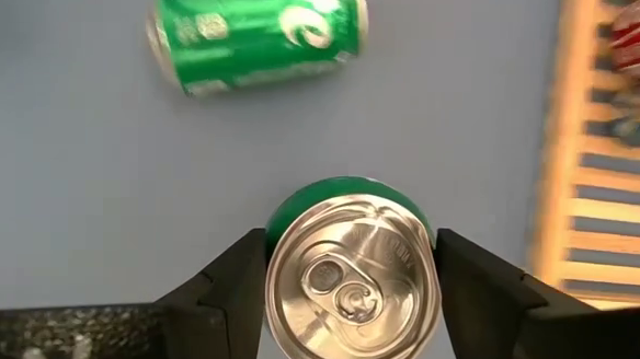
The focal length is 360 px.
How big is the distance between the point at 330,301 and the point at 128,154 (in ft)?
0.66

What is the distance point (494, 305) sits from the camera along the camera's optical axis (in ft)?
0.23

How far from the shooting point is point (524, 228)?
0.29m

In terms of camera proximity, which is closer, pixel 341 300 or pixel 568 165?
pixel 341 300

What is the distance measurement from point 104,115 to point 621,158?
40.9 cm

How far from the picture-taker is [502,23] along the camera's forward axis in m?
0.29

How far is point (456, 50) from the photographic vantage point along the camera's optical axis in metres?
0.28

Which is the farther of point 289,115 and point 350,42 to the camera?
point 289,115

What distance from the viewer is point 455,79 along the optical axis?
11.16 inches

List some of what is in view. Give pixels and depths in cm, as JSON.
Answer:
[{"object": "green Sprite can", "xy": [352, 282], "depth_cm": 10.3}]

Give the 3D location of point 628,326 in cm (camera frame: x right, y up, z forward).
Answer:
(3.9, -1.9, 4.5)

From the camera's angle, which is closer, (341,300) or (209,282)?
(209,282)

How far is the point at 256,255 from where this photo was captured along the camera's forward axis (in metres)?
0.08

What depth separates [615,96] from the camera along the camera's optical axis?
0.30 metres

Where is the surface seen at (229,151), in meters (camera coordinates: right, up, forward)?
(-0.065, 0.020, 0.254)

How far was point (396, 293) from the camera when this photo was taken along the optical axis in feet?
0.34

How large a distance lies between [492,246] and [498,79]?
0.447 feet

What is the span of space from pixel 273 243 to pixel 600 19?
0.35 meters
